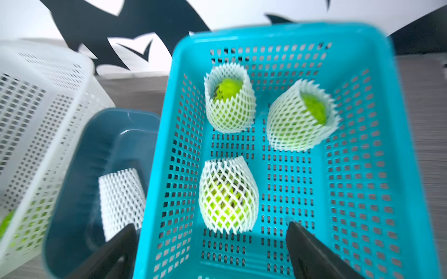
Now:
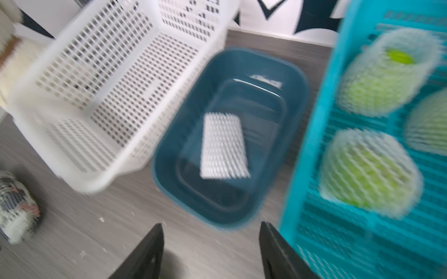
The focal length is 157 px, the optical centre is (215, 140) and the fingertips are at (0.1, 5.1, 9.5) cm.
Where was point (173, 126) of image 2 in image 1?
[66, 197]
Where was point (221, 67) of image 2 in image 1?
[105, 126]
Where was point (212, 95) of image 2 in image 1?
[108, 152]
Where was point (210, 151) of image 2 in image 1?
[108, 214]
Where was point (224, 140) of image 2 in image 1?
[117, 199]
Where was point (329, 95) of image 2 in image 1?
[163, 143]
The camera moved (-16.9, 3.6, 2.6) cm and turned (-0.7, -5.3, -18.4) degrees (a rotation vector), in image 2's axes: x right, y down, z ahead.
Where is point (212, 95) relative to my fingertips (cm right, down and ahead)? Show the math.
Same point in image 1: (108, 152)
Lens distortion: small
With the camera's turn undone = (108, 152) rotated by (0.7, 5.3, 18.4) degrees = (130, 119)
Disparity in x = 130 − 212 = -82 px
Pixels from centre = 130 − 215 = -85 px
Depth = (focal length × move right − pixels from centre × move ahead) / disparity = (157 × (-16.9) − (-85) × 2.6) / (-82) = (-2653.3 − (-221)) / (-82) = -2432.3 / (-82) = 29.7 cm
Right of the camera ≈ -0.7 cm
Down from the camera ≈ -7.9 cm
From the fingertips = (right, down, depth) − fingertips = (-0.7, -7.9, 29.7) − (0.1, 5.1, 9.5) = (-0.8, -13.0, 20.2) cm
Between the fingers? no
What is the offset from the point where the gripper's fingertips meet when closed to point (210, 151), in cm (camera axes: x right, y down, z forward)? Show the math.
Same point in image 1: (108, 214)
Lens distortion: small
With the camera's turn undone = (108, 214) rotated by (0.7, 5.3, 18.4) degrees = (112, 174)
Disparity in x = 112 − 210 = -98 px
Pixels from centre = 112 − 215 = -103 px
Depth = (focal length × move right − pixels from centre × move ahead) / disparity = (157 × (-16.9) − (-103) × 2.6) / (-98) = (-2653.3 − (-267.8)) / (-98) = -2385.5 / (-98) = 24.3 cm
Right of the camera = (x − centre x) × depth / focal length = (210 − 215) × 24.3 / 157 = -0.8 cm
Down from the camera = (y − centre y) × depth / focal length = (151 − 140) × 24.3 / 157 = 1.7 cm
From the fingertips = (right, down, depth) − fingertips = (-0.8, 1.7, 24.3) − (0.1, 5.1, 9.5) = (-0.9, -3.4, 14.8) cm
Between the fingers? no
